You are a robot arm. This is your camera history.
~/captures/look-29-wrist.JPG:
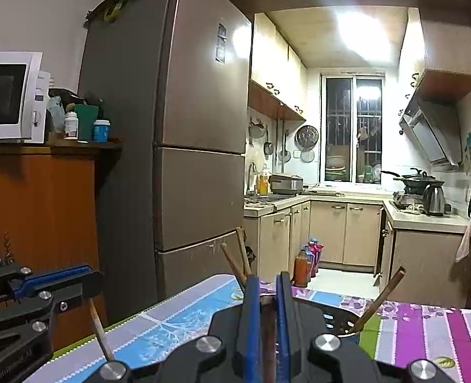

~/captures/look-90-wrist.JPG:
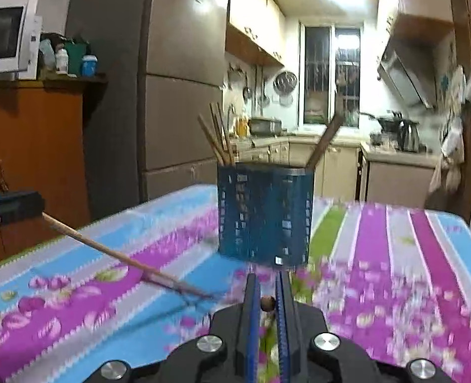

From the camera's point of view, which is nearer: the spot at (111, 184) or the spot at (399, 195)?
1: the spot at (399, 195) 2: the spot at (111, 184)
2: the spot at (111, 184)
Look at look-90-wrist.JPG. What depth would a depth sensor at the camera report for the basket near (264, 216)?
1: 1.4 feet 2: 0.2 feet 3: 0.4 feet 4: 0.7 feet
1: 1.4 feet
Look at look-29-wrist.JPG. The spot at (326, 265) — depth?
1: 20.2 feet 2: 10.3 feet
2: 10.3 feet
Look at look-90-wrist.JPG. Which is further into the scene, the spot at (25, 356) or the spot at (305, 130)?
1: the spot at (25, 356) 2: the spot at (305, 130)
2: the spot at (305, 130)
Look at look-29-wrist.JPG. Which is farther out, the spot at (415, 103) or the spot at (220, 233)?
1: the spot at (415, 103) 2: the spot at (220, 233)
1: the spot at (415, 103)
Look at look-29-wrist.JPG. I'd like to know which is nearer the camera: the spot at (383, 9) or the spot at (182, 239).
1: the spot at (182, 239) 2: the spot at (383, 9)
1: the spot at (182, 239)
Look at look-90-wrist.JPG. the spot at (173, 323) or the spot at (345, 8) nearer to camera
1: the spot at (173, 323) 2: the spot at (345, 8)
1: the spot at (173, 323)
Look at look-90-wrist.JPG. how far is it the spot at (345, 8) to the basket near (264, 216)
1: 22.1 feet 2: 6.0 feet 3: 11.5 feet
3: 11.5 feet
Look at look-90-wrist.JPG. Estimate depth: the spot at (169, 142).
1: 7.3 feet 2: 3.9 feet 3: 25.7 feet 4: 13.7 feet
2: 3.9 feet
